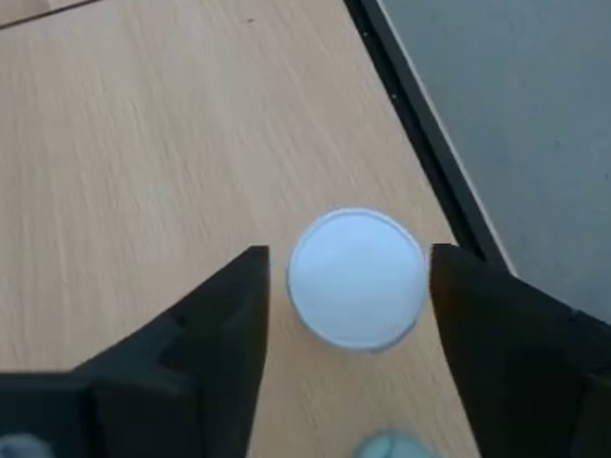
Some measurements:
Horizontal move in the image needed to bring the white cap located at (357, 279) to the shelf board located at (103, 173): left.
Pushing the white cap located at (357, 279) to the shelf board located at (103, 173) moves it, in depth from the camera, farther
